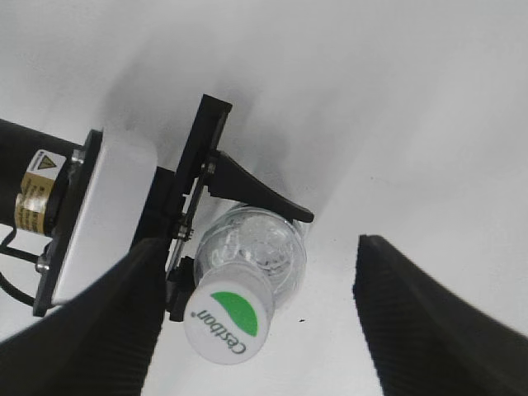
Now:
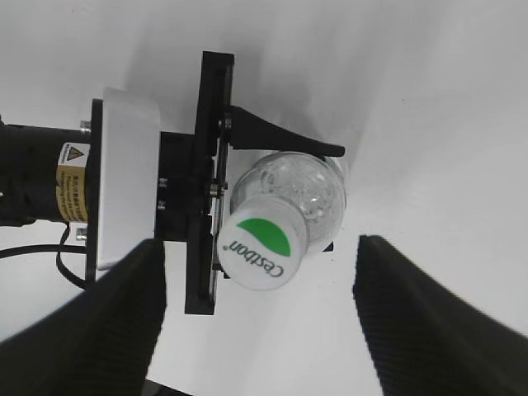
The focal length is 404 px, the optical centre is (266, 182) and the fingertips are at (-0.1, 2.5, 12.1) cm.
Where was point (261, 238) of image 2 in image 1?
[232, 313]
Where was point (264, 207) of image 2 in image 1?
[239, 282]
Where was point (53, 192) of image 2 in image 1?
[12, 197]
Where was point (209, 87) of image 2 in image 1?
[201, 129]
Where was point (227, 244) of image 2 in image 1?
[196, 311]
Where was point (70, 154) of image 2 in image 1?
[42, 163]
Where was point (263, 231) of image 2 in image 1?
[234, 306]
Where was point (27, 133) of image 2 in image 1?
[2, 129]
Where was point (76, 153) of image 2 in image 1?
[48, 163]
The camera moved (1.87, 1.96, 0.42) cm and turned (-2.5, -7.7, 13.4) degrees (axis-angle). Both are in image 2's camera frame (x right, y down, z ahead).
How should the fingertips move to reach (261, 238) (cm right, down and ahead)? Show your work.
Same point in image 1: (232, 313)
Lens distortion: small
Without the rotation = (232, 313) rotated by (2.5, 7.7, -13.4) degrees = (315, 292)
Shift in x = 315 - 261 = 54 px
Pixels from centre = 315 - 266 = 49 px
Depth = (focal length * move right - pixels from centre * move ahead) / shift = (404 * 1.87 - 49 * 0.42) / 54 = (755.48 - 20.58) / 54 = 734.9 / 54 = 13.6 cm
Right of the camera = (x - centre x) * depth / focal length = (261 - 266) * 13.6 / 404 = -0.2 cm
Down from the camera = (y - centre y) * depth / focal length = (238 - 182) * 13.6 / 404 = 1.9 cm
From the fingertips = (right, down, depth) - fingertips = (-0.2, 1.9, 13.6) - (-0.1, 2.5, 12.1) = (-0.1, -0.6, 1.5) cm
Is that point where the fingertips would close? no
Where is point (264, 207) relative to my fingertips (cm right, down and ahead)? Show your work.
Same point in image 1: (239, 282)
Lens distortion: small
Without the rotation = (239, 282) rotated by (2.5, 7.7, -13.4) degrees = (315, 261)
Shift in y = 261 - 207 = 54 px
Pixels from centre = 261 - 182 = 79 px
Depth = (focal length * move down - pixels from centre * move ahead) / shift = (404 * 1.96 - 79 * 0.42) / 54 = (791.84 - 33.18) / 54 = 758.66 / 54 = 14.0 cm
Right of the camera = (x - centre x) * depth / focal length = (264 - 266) * 14.0 / 404 = -0.1 cm
Down from the camera = (y - centre y) * depth / focal length = (207 - 182) * 14.0 / 404 = 0.9 cm
From the fingertips = (right, down, depth) - fingertips = (-0.1, 0.9, 14.0) - (-0.1, 2.5, 12.1) = (0.0, -1.6, 1.9) cm
Is that point where the fingertips would close? no
